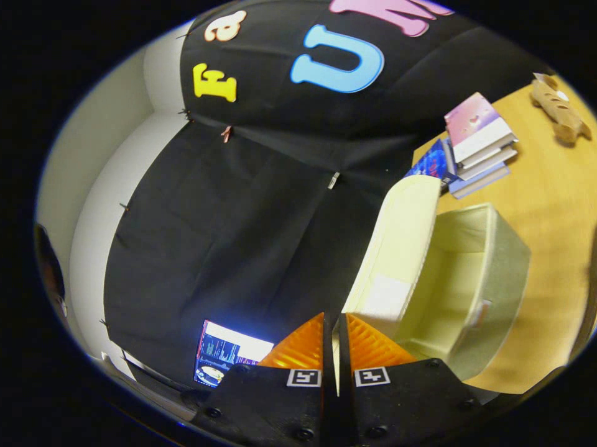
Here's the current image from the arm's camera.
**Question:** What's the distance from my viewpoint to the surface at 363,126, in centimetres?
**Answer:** 79.1 centimetres

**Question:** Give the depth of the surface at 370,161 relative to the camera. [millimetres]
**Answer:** 958 millimetres

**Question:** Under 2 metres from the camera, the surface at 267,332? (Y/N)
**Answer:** Y

